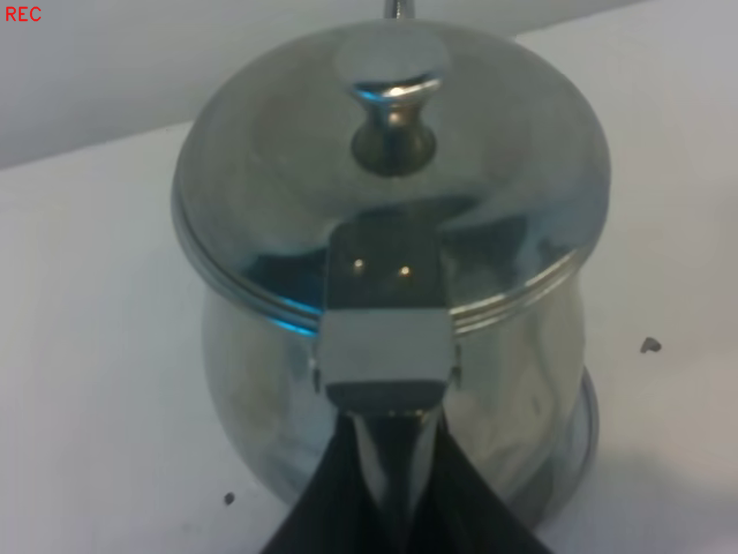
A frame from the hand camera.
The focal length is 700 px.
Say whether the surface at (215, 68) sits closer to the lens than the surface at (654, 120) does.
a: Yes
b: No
b
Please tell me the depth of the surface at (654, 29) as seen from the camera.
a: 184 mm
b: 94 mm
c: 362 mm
c
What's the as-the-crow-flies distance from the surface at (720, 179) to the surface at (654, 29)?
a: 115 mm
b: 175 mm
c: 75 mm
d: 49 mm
a
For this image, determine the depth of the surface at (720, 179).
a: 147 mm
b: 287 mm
b
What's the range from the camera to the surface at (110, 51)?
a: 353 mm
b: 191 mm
a
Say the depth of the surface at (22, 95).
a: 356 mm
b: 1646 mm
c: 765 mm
a
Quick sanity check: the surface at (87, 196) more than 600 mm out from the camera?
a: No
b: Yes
a
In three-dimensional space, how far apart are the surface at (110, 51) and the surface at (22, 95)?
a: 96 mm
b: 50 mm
b
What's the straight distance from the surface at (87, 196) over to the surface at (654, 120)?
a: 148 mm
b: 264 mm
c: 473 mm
b
